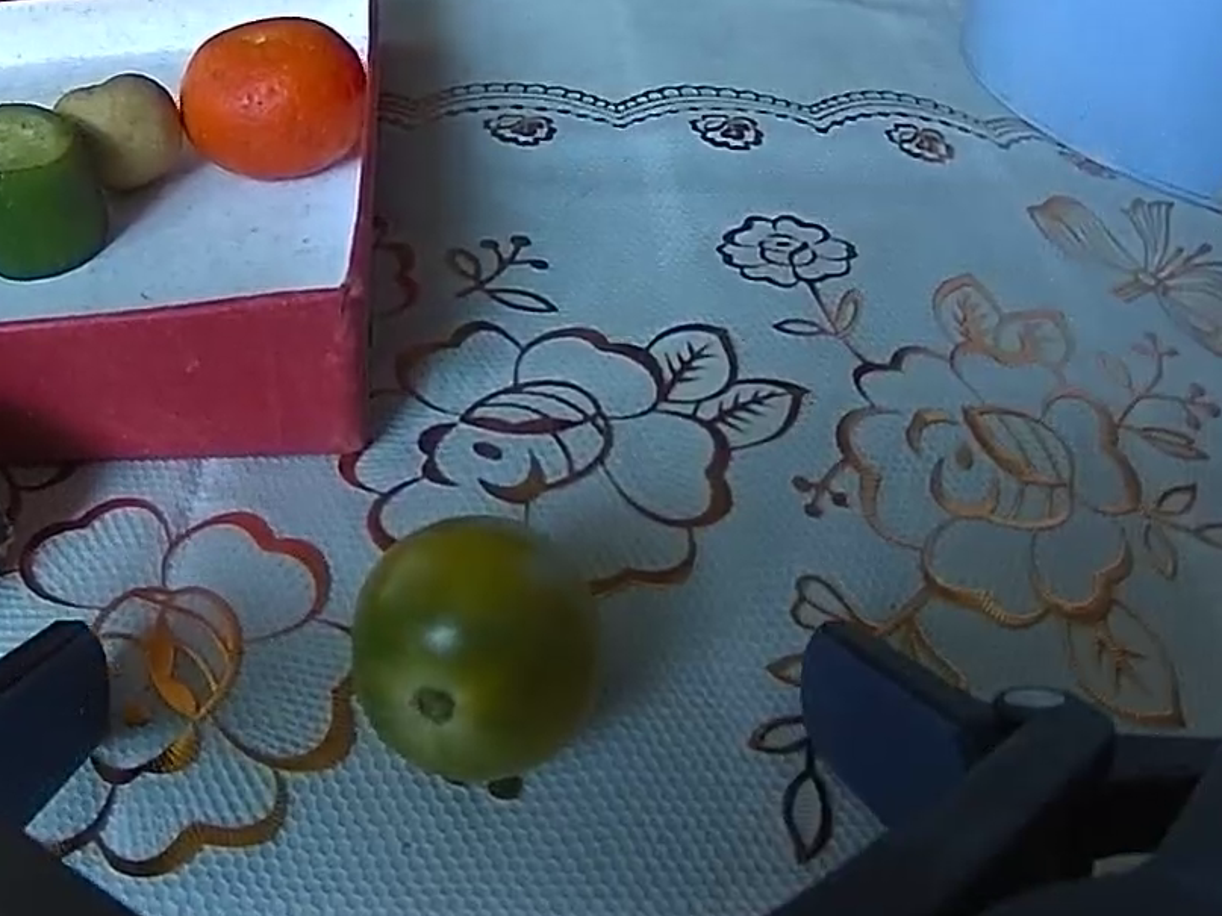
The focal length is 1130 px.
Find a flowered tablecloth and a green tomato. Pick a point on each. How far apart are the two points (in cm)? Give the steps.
Flowered tablecloth: at (789, 190), depth ~ 25.6 cm
Green tomato: at (473, 644), depth ~ 13.0 cm
Difference across the image ~ 10.6 cm
Depth difference = 25.6 - 13.0 = 12.6 cm
Distance = sqrt(difference across the image**2 + depth difference**2) = sqrt(10.6**2 + 12.6**2) = 16.5 cm
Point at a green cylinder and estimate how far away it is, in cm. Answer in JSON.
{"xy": [18, 190], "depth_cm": 21.7}
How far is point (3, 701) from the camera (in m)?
0.103
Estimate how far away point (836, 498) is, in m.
0.180
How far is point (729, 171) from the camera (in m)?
0.264
